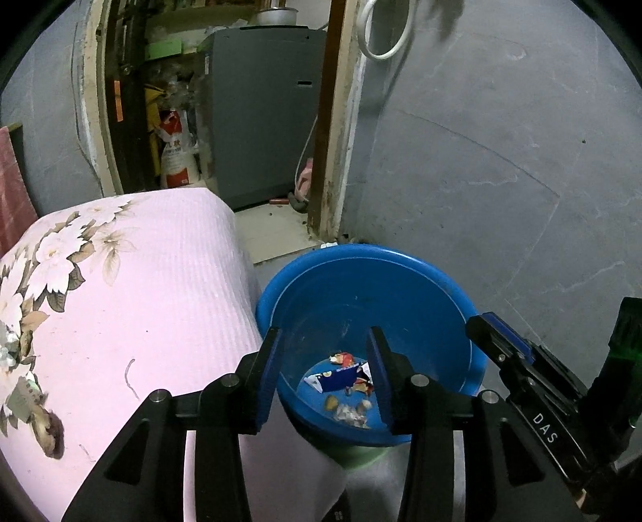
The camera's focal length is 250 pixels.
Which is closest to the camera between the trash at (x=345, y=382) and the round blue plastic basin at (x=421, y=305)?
The round blue plastic basin.
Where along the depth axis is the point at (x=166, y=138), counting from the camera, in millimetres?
1046 millimetres.
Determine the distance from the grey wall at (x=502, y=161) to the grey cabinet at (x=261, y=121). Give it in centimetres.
86.9 centimetres.
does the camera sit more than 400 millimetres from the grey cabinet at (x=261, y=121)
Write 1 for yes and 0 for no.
1
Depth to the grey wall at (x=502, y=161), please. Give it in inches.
15.8 inches.
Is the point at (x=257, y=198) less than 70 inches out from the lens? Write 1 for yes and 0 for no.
1
